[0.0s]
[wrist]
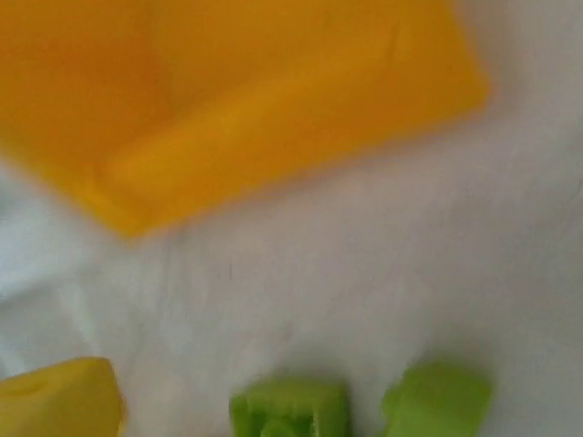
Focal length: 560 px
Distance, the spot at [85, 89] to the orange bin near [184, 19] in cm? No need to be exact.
5cm.
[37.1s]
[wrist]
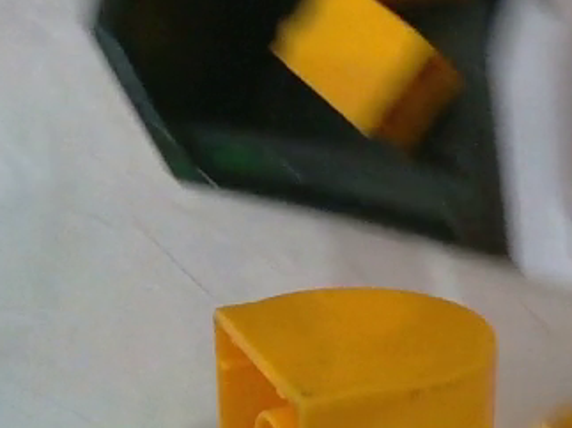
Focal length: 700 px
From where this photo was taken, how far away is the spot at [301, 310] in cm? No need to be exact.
10cm.
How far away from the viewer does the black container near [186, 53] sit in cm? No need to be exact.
22cm.
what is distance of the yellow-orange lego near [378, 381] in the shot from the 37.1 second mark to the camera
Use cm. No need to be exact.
7cm.
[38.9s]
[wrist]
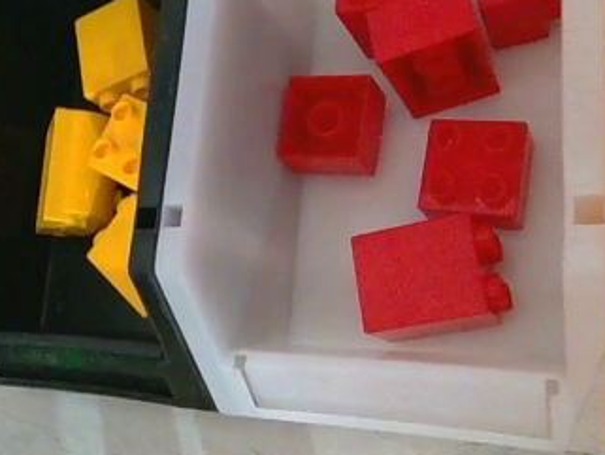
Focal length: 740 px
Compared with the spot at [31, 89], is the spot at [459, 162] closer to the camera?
Yes.
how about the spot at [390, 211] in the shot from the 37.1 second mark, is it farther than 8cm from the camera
Yes.
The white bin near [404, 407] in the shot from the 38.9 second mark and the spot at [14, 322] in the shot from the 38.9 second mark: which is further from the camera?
The spot at [14, 322] in the shot from the 38.9 second mark.
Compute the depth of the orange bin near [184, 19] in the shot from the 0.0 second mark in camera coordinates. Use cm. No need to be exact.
19cm.
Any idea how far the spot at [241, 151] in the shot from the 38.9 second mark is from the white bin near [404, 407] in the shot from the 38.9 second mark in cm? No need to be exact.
10cm.
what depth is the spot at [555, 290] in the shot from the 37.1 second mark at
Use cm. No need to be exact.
20cm.
